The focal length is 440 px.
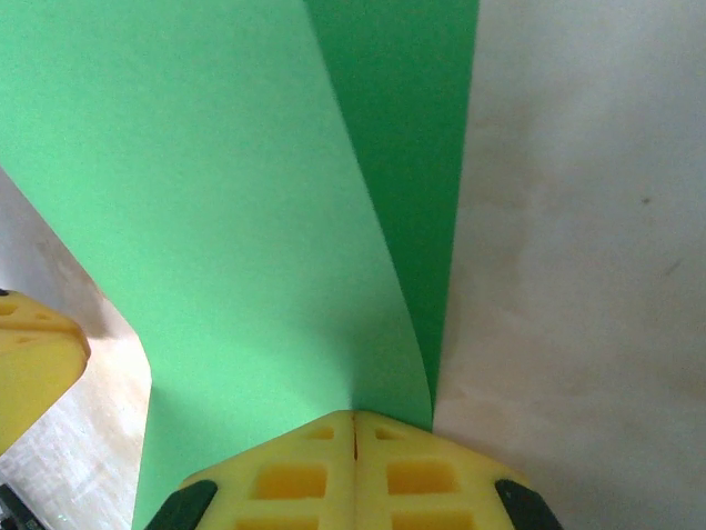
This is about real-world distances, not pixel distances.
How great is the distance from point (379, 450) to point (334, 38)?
66 millimetres

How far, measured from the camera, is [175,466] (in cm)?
15.5

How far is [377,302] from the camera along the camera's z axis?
7.9 cm

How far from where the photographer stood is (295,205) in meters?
0.082

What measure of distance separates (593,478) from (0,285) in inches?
10.39

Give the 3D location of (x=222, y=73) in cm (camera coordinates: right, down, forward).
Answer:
(-2.4, -3.6, 8.1)

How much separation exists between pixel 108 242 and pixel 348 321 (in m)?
0.090

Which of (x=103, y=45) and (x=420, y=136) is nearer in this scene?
(x=420, y=136)

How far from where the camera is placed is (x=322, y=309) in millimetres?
88

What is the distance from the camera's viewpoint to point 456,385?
74 mm

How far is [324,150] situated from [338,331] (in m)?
0.035

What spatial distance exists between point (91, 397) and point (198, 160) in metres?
0.151

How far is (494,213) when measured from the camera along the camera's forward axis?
0.061 m

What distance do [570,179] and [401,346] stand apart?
0.130ft

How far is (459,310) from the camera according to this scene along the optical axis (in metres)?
0.069

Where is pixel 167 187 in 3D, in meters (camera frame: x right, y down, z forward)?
(-0.045, -0.019, 0.104)

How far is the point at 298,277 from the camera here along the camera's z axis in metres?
0.089

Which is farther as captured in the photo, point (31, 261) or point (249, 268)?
point (31, 261)

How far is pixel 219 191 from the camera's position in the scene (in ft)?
0.308

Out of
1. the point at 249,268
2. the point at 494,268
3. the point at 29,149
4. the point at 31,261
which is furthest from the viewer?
the point at 31,261

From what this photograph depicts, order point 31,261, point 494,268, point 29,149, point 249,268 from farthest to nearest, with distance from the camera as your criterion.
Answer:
1. point 31,261
2. point 29,149
3. point 249,268
4. point 494,268

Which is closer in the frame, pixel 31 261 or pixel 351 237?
pixel 351 237

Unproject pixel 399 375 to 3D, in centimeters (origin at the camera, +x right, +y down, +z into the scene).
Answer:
(0.9, 2.1, 8.1)
